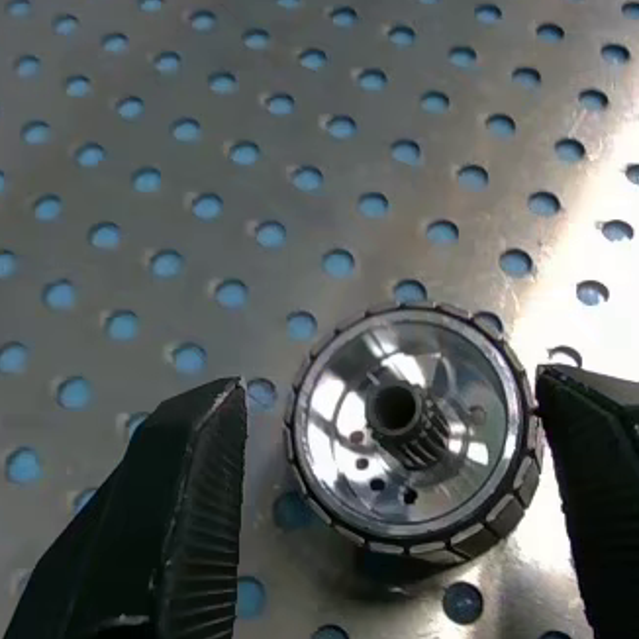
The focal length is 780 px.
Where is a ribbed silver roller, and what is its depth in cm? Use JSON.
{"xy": [410, 428], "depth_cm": 12.1}
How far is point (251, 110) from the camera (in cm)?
21.4
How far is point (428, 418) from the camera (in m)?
0.121
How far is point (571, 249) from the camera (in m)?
0.175
